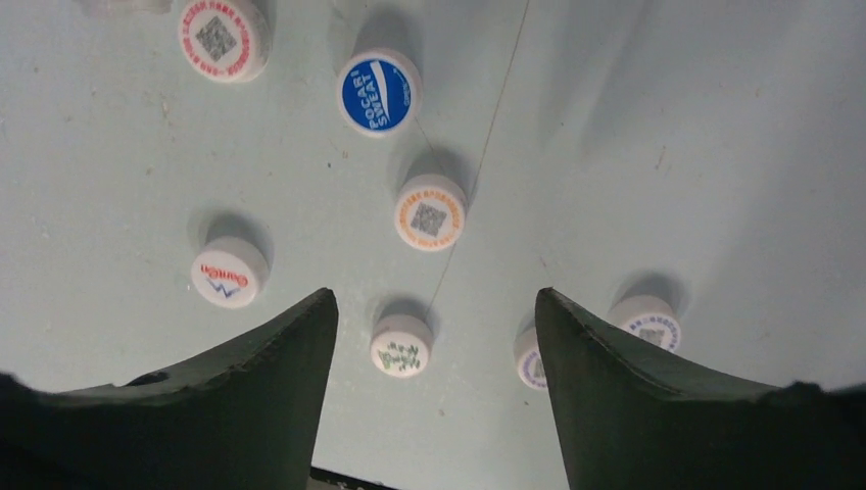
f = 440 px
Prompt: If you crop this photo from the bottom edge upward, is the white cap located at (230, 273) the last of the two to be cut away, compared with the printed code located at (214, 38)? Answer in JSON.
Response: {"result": "no"}

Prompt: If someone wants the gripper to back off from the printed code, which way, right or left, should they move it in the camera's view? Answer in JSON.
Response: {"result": "right"}

